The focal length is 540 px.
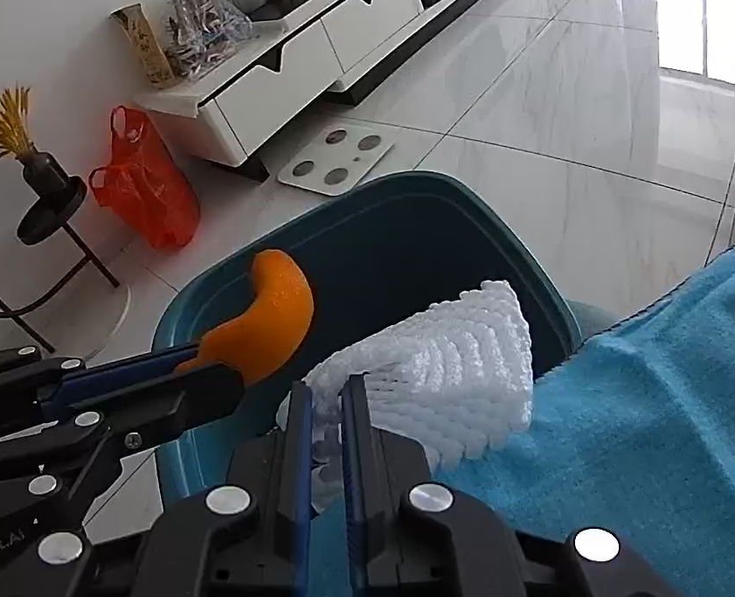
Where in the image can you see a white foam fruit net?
(447, 359)

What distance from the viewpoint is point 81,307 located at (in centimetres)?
153.3

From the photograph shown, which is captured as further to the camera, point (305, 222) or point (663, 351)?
point (305, 222)

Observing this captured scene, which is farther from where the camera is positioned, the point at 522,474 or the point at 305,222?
the point at 305,222

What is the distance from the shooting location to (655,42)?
1510 mm

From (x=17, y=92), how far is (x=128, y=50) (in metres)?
0.46

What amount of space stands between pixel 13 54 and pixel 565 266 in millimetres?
1588

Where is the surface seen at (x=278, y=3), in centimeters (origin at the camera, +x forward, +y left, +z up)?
(157.4, 28.2, 97.7)

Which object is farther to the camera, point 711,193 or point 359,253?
point 711,193

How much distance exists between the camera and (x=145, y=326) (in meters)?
1.38

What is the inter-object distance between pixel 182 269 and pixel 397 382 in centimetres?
146.1

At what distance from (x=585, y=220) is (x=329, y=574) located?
1.16 m

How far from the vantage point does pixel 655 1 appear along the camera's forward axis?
5.536ft

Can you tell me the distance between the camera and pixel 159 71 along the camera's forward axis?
4.838 ft

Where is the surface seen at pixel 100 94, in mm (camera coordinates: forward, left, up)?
(1448, 832, 634)

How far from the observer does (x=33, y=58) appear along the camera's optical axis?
125.4 centimetres

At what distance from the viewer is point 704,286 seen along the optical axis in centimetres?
15.3

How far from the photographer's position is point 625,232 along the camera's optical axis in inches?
42.98
